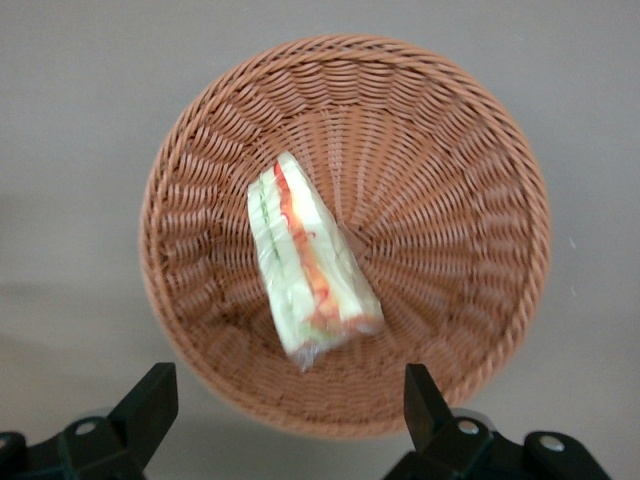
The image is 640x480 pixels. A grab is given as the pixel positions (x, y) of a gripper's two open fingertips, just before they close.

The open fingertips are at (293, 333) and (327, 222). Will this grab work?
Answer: No

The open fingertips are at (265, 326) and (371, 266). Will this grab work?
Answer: Yes

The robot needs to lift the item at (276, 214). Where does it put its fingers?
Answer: [[254, 298], [367, 260]]

